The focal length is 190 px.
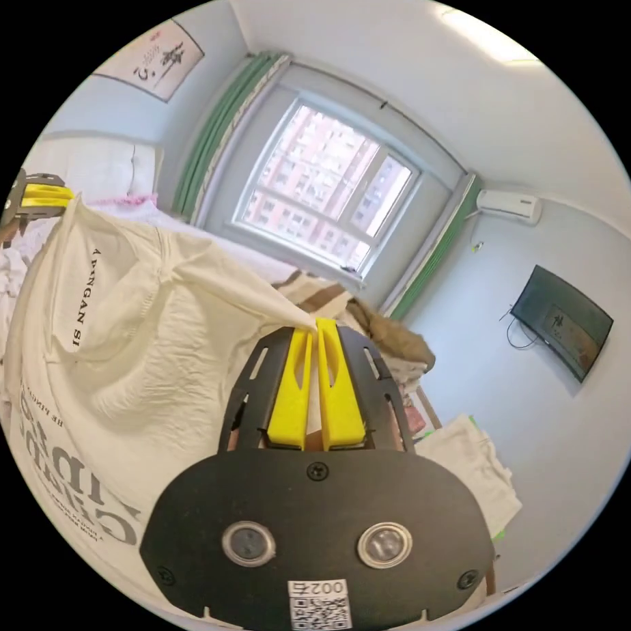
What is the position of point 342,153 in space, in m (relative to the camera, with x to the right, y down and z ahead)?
(0.344, -2.131, 1.990)

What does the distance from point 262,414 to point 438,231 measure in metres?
2.990

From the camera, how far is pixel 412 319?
2708 millimetres

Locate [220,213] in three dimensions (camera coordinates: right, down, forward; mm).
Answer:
(-1201, -1305, 2084)

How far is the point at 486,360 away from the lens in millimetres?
1446

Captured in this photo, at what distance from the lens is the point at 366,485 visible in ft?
0.124

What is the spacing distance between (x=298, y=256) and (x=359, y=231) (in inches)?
37.69

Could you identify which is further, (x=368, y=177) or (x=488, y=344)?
(x=368, y=177)

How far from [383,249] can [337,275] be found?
77.6 cm

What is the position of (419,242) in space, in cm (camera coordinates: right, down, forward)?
(153.4, -109.9, 248.4)

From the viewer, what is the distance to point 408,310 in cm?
282.3

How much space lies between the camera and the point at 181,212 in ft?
5.952

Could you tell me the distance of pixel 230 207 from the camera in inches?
82.27

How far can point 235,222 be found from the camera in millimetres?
2233

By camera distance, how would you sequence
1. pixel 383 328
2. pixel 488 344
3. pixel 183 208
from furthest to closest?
pixel 183 208, pixel 488 344, pixel 383 328

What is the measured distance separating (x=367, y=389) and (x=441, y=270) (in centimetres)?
305.4

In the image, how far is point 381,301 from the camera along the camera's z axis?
2973mm

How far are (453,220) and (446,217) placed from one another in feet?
0.340

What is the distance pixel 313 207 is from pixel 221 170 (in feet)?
4.229

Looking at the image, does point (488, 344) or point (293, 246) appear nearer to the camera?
point (488, 344)

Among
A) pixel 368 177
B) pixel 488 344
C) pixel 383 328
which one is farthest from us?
pixel 368 177

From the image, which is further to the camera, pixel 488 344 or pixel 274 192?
pixel 274 192

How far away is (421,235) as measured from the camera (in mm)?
2434
